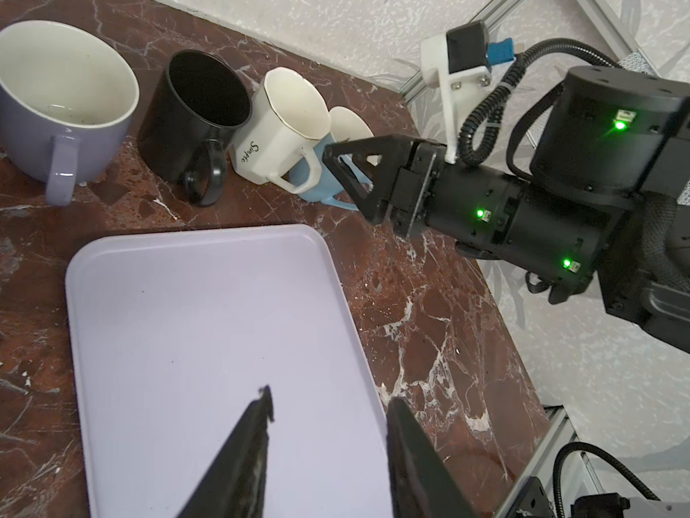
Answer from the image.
[request] How far are the tips of the gripper jaws from the lavender tray near <209, 341>?
[reply] About 0.248 m.
